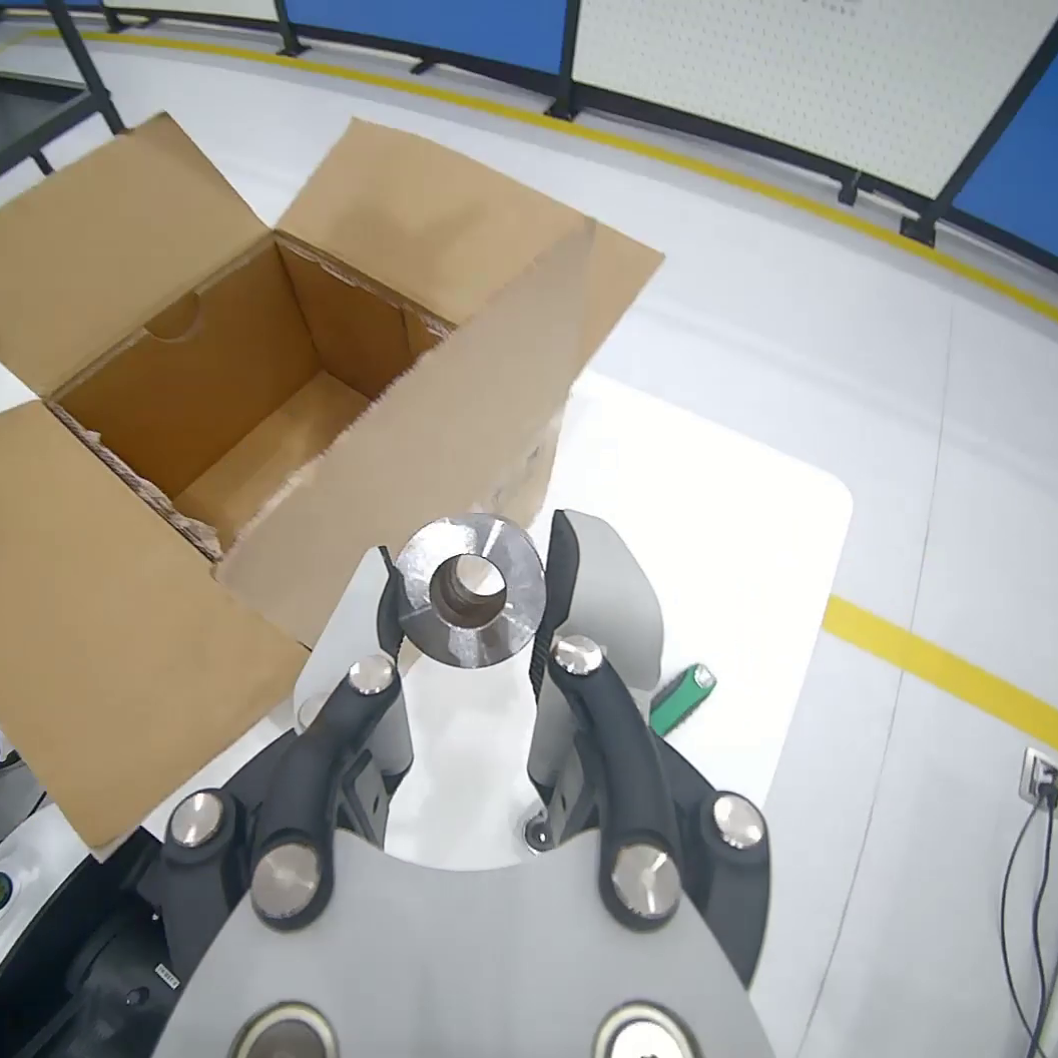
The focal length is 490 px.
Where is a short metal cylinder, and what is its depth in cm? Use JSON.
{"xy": [470, 618], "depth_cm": 11.5}
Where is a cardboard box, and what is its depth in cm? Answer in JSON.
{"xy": [279, 387], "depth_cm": 50.7}
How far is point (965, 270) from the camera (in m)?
1.62
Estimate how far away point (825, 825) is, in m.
0.91
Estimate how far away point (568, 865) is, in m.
0.06
